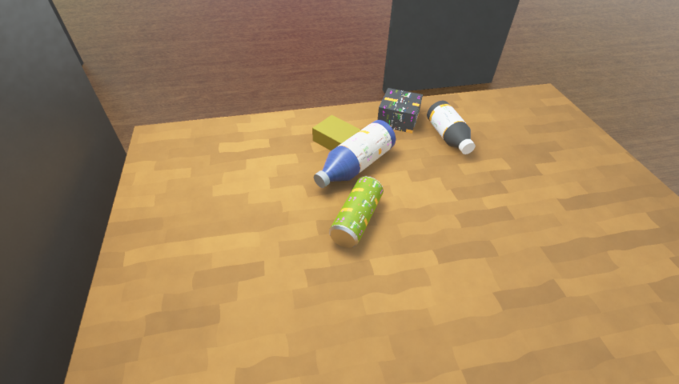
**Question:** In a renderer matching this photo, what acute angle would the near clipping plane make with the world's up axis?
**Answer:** ~46°

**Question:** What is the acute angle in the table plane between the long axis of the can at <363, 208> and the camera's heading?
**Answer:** ~23°

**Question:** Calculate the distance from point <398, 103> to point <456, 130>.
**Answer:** ~15 cm

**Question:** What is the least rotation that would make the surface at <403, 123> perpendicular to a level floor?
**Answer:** ~0°

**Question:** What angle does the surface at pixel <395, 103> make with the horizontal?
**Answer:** ~0°

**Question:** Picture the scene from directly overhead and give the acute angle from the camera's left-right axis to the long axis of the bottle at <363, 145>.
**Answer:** ~48°

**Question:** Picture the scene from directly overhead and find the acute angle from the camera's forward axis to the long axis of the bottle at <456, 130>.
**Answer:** ~17°

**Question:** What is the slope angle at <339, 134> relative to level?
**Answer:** ~0°

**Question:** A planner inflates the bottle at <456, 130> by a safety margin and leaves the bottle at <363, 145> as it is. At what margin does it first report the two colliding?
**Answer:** ~11 cm

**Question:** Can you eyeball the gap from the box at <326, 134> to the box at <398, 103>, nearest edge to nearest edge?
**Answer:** ~7 cm

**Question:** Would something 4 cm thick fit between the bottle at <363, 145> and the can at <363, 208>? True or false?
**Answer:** False

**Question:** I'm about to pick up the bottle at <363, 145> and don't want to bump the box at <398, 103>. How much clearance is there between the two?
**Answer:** ~6 cm

